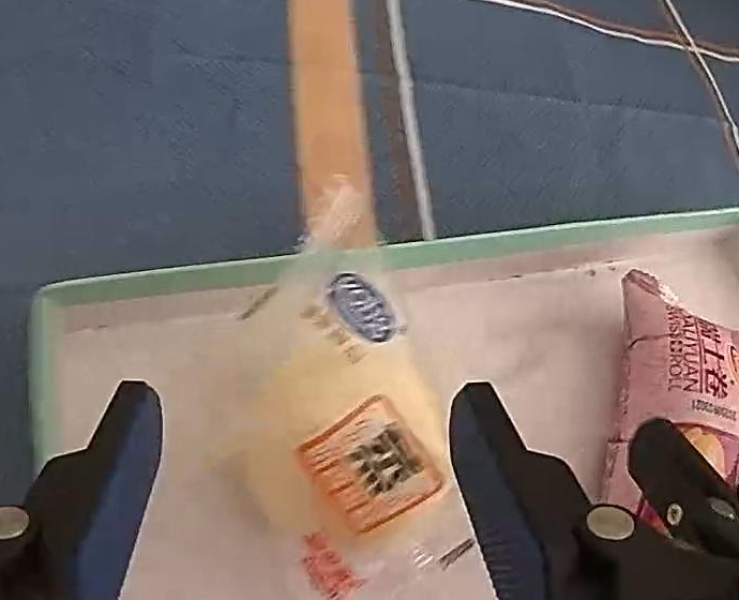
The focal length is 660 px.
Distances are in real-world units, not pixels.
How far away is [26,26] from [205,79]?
0.077 meters

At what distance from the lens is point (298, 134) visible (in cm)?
23.4

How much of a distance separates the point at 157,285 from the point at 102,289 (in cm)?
1.6

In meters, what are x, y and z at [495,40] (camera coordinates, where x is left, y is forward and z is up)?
(-0.060, 0.283, 0.118)

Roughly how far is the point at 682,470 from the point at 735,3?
1.308 feet

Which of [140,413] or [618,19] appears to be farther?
[618,19]

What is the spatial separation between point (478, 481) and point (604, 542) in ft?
0.095

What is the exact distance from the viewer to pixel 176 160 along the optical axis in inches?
8.49

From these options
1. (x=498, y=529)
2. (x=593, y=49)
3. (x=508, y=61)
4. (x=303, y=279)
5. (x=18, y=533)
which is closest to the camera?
(x=18, y=533)

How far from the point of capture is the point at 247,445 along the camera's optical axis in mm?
162

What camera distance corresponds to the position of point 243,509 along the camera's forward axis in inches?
7.14

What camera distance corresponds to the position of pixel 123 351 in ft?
0.608

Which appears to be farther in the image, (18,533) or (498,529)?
(498,529)

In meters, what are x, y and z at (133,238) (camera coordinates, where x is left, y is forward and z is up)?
(0.075, 0.201, 0.019)

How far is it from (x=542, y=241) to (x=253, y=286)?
0.099 metres

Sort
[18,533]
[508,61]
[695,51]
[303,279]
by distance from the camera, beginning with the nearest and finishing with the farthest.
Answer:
[18,533] → [303,279] → [508,61] → [695,51]

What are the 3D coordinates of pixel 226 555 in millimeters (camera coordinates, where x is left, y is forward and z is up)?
(39, 175, -74)

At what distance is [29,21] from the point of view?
216 mm

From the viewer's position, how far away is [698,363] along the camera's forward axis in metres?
0.204

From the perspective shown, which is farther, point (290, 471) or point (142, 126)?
point (142, 126)

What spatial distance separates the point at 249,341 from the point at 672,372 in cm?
13.8

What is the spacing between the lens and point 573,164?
269 millimetres

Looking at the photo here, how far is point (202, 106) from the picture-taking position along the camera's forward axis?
8.89 inches
